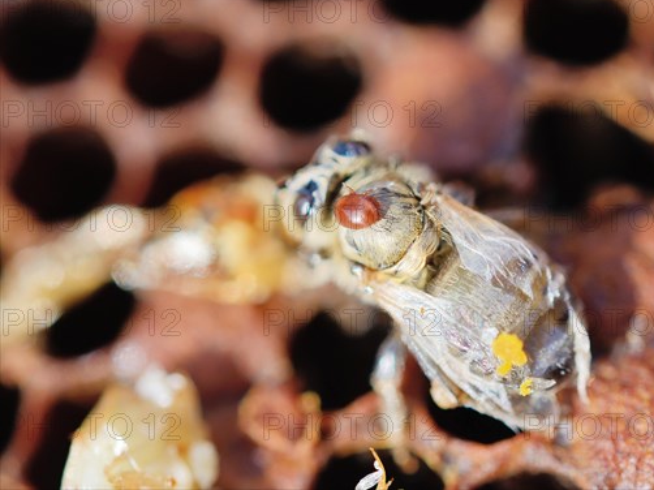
Query: How far is the spot at pixel [26, 201] to the spot at pixel [477, 244]? (in cm) A rough figure will do. Just the number.
Result: 2
Query: So how far away from us is the honey bee at [442, 282] in this picture? (in cm) A rough figure will do. Just the number.
Result: 5
Query: Need depth of the reddish brown mite from the camera. (in cm) A rough figure will do. Just the number.
Result: 5
Query: depth of the spot at pixel [146, 409]
(in cm) A rough figure will do. Just the number.
Result: 5
Query: what depth is the spot at pixel [477, 244] at
(in cm) A rough figure will do. Just the number.
Result: 5
Query: Find the distance between the spot at pixel [26, 201] and the camera. (in cm) A rough figure will do. Just the number.
Result: 6
